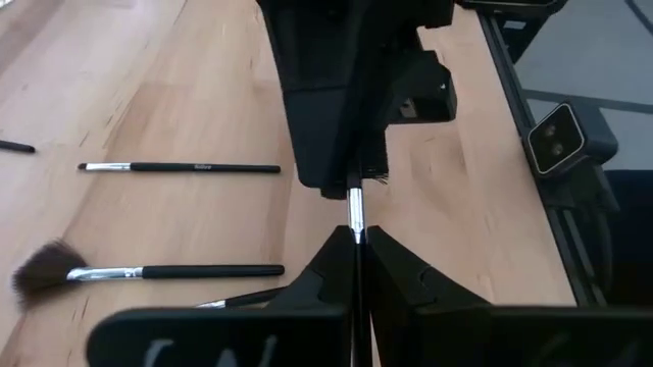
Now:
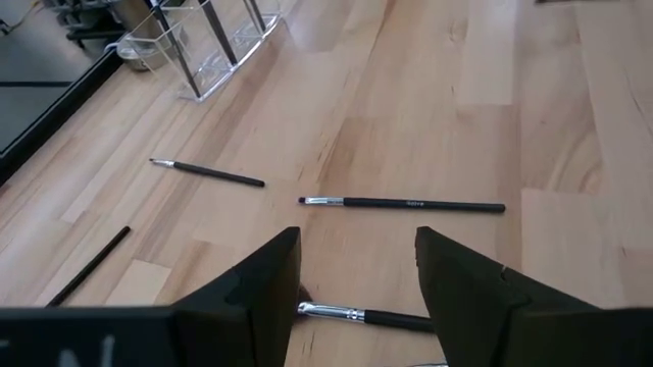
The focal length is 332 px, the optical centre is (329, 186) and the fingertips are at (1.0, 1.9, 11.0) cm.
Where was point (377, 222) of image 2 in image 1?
[164, 185]
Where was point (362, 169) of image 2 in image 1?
[156, 134]
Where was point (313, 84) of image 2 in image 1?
[108, 41]
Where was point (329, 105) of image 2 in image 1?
[124, 67]
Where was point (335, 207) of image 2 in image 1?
[121, 172]
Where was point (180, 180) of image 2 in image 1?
out of view
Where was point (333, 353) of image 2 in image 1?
[108, 312]
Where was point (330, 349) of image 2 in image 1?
[104, 309]
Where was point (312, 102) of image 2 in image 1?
[105, 61]
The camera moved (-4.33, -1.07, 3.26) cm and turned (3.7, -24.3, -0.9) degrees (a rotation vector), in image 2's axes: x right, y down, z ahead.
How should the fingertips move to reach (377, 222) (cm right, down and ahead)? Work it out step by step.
Same point in image 1: (164, 185)
Lens distortion: small
With the camera's turn undone = (164, 185) rotated by (-3.7, 24.3, 0.9) degrees = (316, 204)
Shift in x = 316 − 377 = -61 px
Pixels from centre = 316 − 329 = -13 px
Depth = (focal length × move right − pixels from centre × move ahead) ÷ shift = (332 × (-4.33) − (-13) × 3.26) ÷ (-61) = (-1437.56 − (-42.38)) ÷ (-61) = -1395.18 ÷ (-61) = 22.9 cm
Right of the camera = (x − centre x) × depth ÷ focal length = (377 − 329) × 22.9 ÷ 332 = 3.3 cm
Down from the camera = (y − centre y) × depth ÷ focal length = (222 − 186) × 22.9 ÷ 332 = 2.5 cm
From the fingertips = (right, down, depth) − fingertips = (3.3, 2.5, 22.9) − (1.0, 1.9, 11.0) = (2.3, 0.6, 11.9) cm
If I closed now, would that point be between the fingertips? no
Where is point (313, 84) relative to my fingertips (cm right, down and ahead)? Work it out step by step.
Same point in image 1: (108, 41)
Lens distortion: small, but the parallax is too slight for a reliable depth
Depth ≈ 34.1 cm
Right of the camera = (x − centre x) × depth ÷ focal length = (313 − 329) × 34.1 ÷ 332 = -1.6 cm
Down from the camera = (y − centre y) × depth ÷ focal length = (84 − 186) × 34.1 ÷ 332 = -10.5 cm
From the fingertips = (right, down, depth) − fingertips = (-1.6, -10.5, 34.1) − (1.0, 1.9, 11.0) = (-2.6, -12.4, 23.1) cm
If I closed now, would that point be between the fingertips? no
